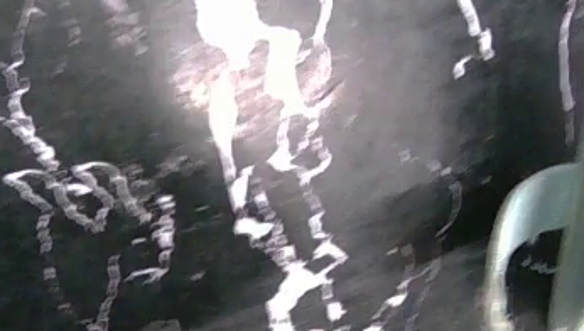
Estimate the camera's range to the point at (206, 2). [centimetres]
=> around 14.9 centimetres
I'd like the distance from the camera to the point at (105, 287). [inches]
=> around 6.2 inches
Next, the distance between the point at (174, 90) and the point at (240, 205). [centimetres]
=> around 3.0 centimetres
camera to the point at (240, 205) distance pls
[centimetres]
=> around 16.5 centimetres
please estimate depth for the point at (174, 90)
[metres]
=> around 0.151 metres
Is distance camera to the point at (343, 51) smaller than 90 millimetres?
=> no
